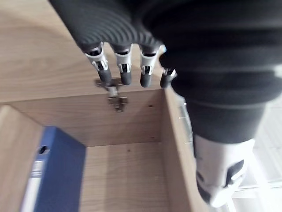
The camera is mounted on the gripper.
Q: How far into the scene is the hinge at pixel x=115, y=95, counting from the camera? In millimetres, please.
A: Approx. 258 millimetres.
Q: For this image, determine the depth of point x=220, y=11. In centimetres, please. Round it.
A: Approx. 3 centimetres.
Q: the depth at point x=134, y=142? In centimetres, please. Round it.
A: Approx. 51 centimetres.
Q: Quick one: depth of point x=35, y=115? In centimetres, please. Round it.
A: Approx. 32 centimetres.
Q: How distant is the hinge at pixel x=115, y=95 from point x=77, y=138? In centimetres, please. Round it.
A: Approx. 29 centimetres.
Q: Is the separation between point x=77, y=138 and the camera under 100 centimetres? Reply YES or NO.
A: YES.
